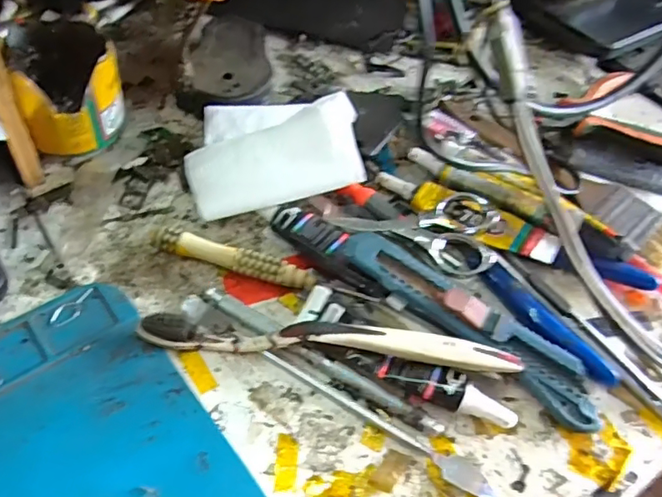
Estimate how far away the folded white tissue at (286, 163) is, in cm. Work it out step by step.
Endpoints: (184, 169), (357, 143)
Actual span ≈ 10.5 cm
Span in the image = sqrt((357 - 184)^2 + (169 - 143)^2) = 175 px
Focal length ≈ 560 px
Depth = focal length * actual span / span in the image = 560 * 10.5 / 175 = 33.6 cm
